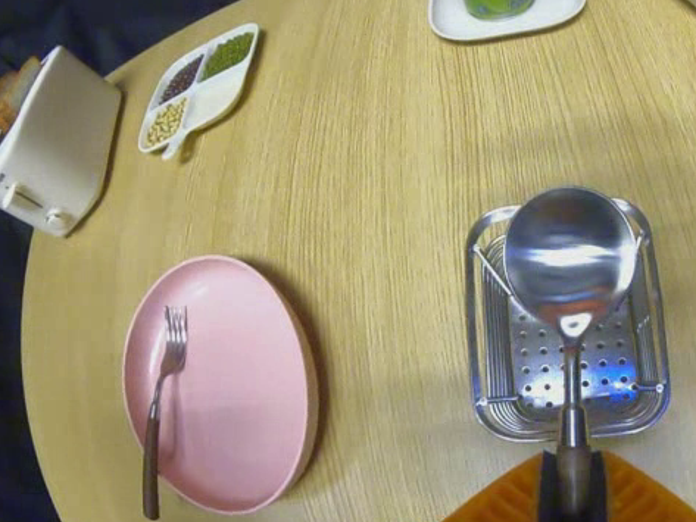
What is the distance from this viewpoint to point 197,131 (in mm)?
507

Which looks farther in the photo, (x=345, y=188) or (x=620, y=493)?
(x=345, y=188)

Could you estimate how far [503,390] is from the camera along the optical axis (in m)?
0.250

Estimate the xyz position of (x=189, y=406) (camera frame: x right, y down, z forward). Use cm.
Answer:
(-14.7, 13.0, 37.7)

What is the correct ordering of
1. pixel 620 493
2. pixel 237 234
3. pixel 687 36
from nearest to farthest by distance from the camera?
1. pixel 620 493
2. pixel 687 36
3. pixel 237 234

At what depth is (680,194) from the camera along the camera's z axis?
0.243 meters

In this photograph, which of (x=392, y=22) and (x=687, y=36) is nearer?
(x=687, y=36)

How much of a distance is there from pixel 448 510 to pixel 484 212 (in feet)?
0.726

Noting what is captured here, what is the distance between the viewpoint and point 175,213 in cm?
47.4

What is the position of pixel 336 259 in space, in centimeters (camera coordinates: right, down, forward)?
(-0.9, -0.1, 35.2)

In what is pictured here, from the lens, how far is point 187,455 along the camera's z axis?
362 millimetres

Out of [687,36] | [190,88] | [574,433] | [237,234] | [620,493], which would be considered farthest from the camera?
[190,88]

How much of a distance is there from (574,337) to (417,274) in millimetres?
187

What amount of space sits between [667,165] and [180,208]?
437 millimetres

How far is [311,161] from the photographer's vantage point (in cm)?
39.8

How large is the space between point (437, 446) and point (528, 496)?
0.585 ft

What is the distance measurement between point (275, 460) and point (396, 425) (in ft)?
0.330

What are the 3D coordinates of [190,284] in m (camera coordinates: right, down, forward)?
(-0.138, 0.021, 0.397)

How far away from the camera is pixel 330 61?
443 mm

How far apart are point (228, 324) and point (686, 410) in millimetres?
327

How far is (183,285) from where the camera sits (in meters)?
0.398

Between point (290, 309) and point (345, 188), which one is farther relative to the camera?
point (345, 188)

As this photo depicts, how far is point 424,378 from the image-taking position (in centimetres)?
29.2
